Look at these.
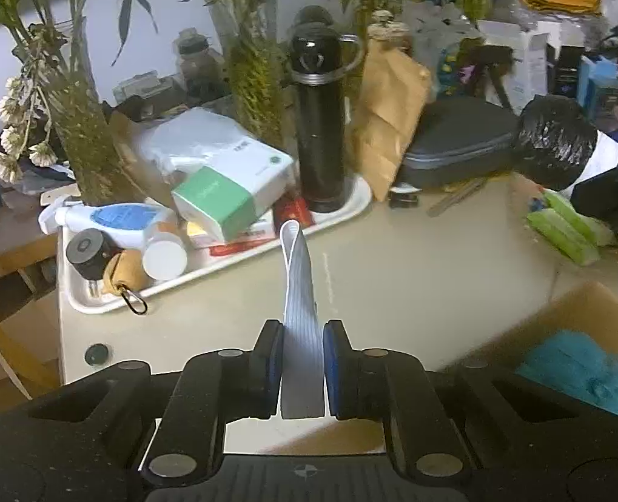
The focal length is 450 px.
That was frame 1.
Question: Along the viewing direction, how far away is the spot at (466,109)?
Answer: ~63.8cm

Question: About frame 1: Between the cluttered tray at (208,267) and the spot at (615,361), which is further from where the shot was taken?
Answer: the cluttered tray at (208,267)

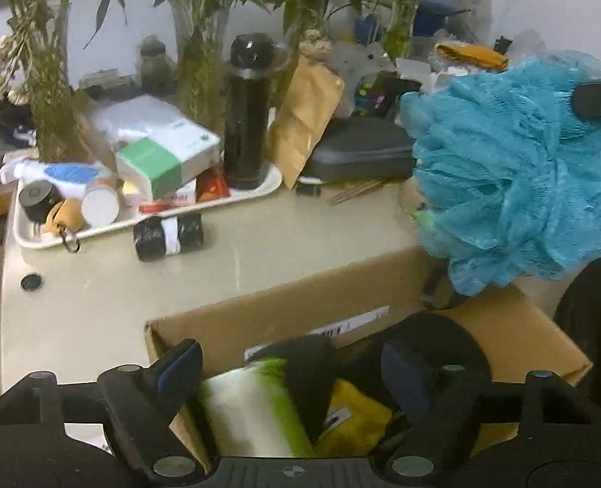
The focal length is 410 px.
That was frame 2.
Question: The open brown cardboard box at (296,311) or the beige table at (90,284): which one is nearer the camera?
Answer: the open brown cardboard box

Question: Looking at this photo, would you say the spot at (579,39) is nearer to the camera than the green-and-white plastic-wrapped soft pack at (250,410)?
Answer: no

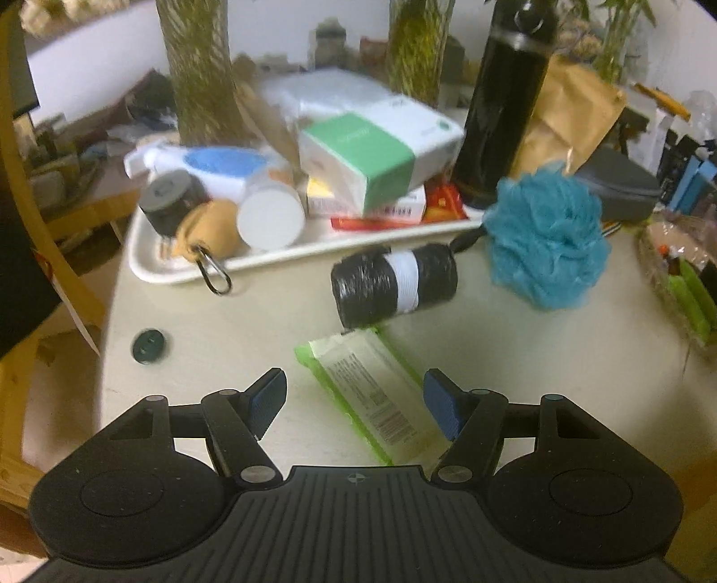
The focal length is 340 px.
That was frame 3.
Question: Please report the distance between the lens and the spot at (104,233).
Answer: ~58.9cm

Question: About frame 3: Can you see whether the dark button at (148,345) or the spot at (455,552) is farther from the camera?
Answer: the dark button at (148,345)

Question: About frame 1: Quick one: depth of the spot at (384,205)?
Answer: ~62.1cm

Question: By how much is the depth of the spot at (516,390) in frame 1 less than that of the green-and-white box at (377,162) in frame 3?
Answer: 16.3cm

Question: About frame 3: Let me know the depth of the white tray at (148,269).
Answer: ~25.5cm

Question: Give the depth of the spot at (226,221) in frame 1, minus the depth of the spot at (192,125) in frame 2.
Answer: -7.7cm

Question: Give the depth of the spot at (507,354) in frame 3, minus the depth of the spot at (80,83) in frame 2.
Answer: -64.1cm

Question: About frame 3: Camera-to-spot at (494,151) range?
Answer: ~29.4cm

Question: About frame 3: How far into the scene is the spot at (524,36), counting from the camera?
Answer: ~19.2cm

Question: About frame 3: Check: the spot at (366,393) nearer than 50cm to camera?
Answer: yes

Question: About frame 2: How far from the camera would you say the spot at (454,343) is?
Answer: ~30.8cm

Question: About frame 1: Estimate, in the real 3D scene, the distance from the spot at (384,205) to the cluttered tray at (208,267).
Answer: ~25.7cm

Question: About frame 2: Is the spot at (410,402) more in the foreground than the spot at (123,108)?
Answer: yes

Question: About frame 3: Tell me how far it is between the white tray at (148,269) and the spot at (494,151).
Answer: ~35.1cm

